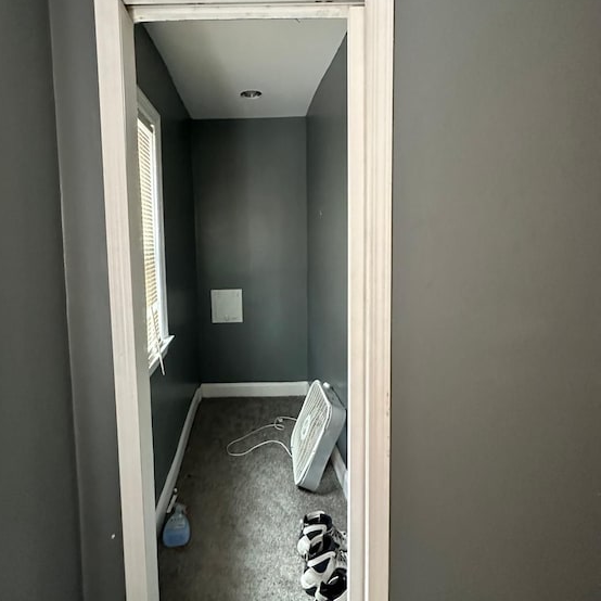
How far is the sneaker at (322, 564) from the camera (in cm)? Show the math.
Opposite edges: (300, 584), (343, 547)
Actual size across the line of sight ≈ 23.4 cm
Apparent size = sqrt((343 - 300)^2 + (584 - 547)^2) = 57 px
Focal length ≈ 420 px
Depth = focal length * actual size / apparent size = 420 * 23.4 / 57 = 172.4 cm
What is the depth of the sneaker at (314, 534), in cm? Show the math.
Opposite edges: (298, 535), (345, 535)
Actual size across the line of sight ≈ 21.9 cm
Apparent size = 345 - 298 = 47 px
Depth = focal length * actual size / apparent size = 420 * 21.9 / 47 = 195.7 cm
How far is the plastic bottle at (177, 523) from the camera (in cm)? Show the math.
Opposite edges: (176, 503), (176, 549)
Actual size across the line of sight ≈ 21.4 cm
Apparent size = 549 - 503 = 46 px
Depth = focal length * actual size / apparent size = 420 * 21.4 / 46 = 195.4 cm
